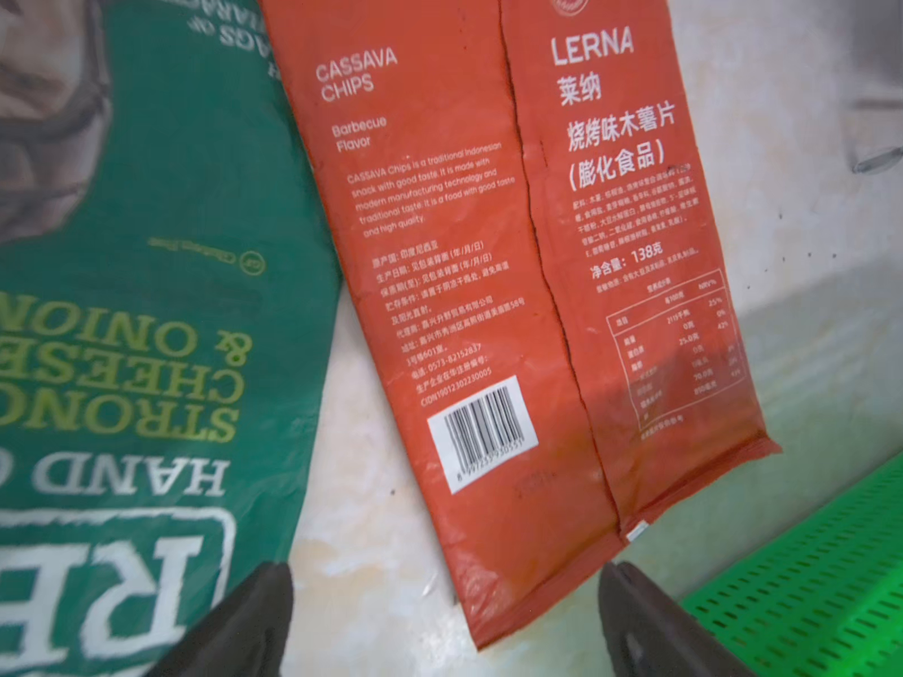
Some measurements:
### To move the dark green REAL bag near (111, 269) closer to the middle of the picture, which way would it have to go, left or right?
(A) right
(B) left
A

### If I pad the canvas so the dark green REAL bag near (111, 269) ends up centred, which side needs the extra padding, left or right?
(A) left
(B) right
A

